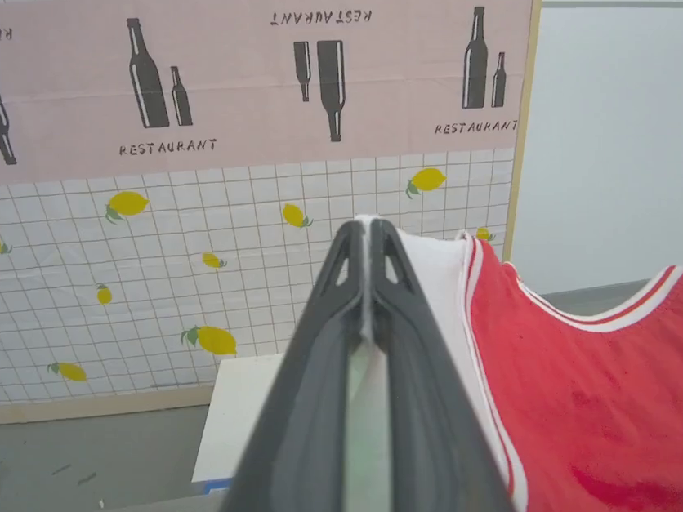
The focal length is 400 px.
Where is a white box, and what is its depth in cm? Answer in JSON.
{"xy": [239, 408], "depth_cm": 81.9}
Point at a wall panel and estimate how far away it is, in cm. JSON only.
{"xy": [158, 88], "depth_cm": 68.4}
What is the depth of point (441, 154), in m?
0.804
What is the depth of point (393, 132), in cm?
77.4
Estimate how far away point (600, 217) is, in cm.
114.5
